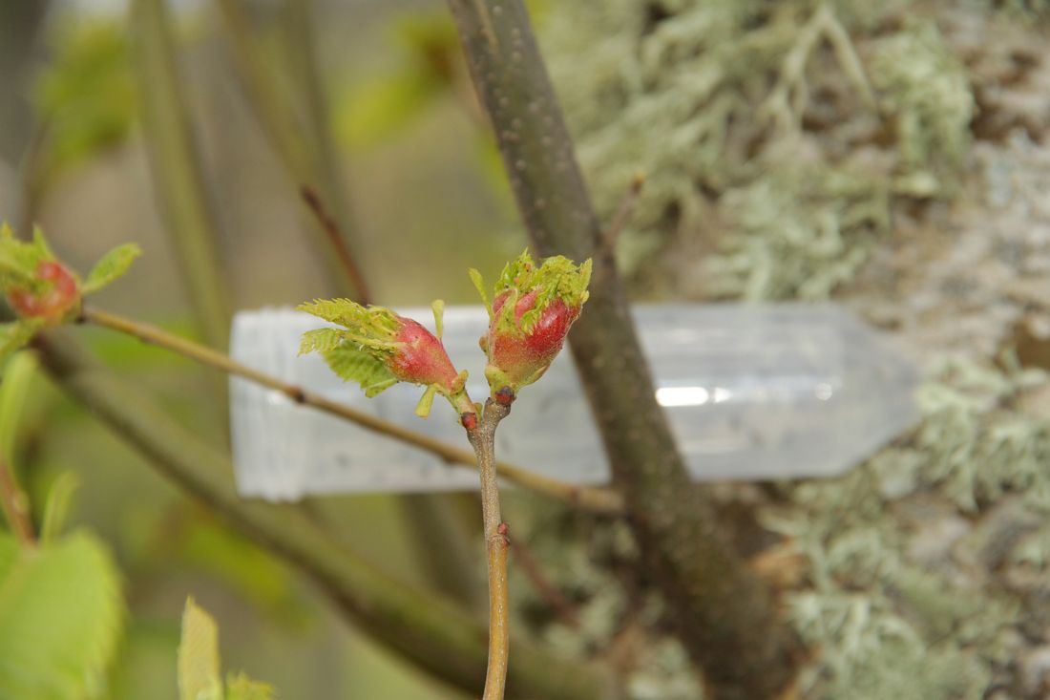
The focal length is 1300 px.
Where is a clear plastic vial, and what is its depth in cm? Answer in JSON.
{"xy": [550, 430], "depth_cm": 23.4}
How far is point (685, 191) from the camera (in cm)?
23.9
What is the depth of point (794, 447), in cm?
22.5
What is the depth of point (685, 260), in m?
0.242
